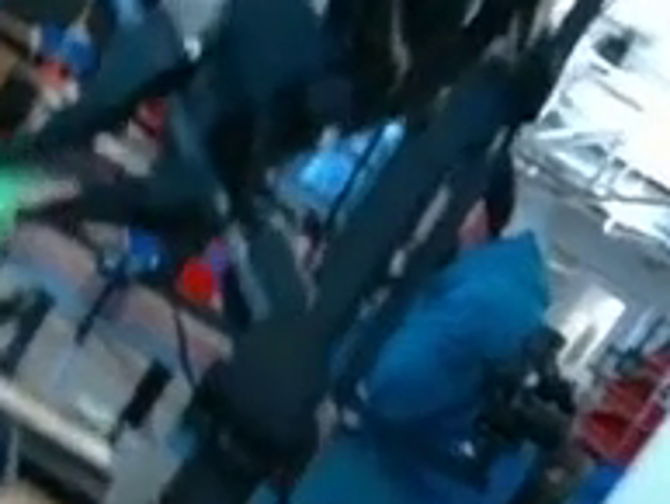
the point at (328, 1) camera depth: 497 mm.
the point at (189, 245)-the point at (324, 394) closer to camera: The point at (189, 245).
measured distance the point at (324, 394) to the point at (116, 495): 164 mm.
depth of the point at (116, 495): 775 mm.
the point at (91, 328) depth estimate: 1978 mm.
dist the point at (91, 328) to the point at (189, 245): 1504 mm.
